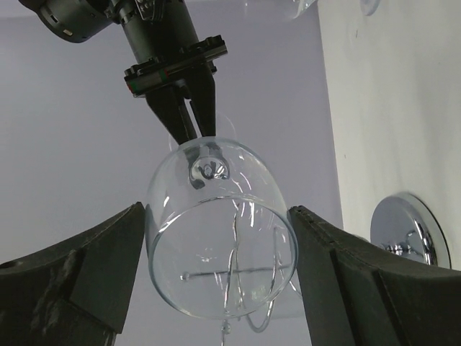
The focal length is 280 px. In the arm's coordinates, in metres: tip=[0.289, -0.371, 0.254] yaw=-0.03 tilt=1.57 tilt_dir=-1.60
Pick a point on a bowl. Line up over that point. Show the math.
Bowl: pixel (217, 238)
Spot straight below the gripper: right of the image
Offset right in the image ~ -0.012 m
Offset up in the image ~ 0.021 m
Image right, in the arm's axes = (cos(yaw), sin(yaw)) = (cos(-0.03), sin(-0.03)) = (1.000, -0.030)
Image up, in the arm's axes = (-sin(yaw), cos(yaw)) = (0.030, 1.000)
Move = offset right * image right + offset up * image up = -0.012 * (1.000, -0.030) + 0.021 * (0.030, 1.000) = (-0.011, 0.021) m
Goal = tip + move = (0.289, -0.371) + (-0.011, 0.021) = (0.278, -0.350) m
Length of the move = sqrt((-0.011)**2 + 0.021**2) = 0.024 m
Lined up already (within 0.02 m)? 0.024 >= 0.02, so no
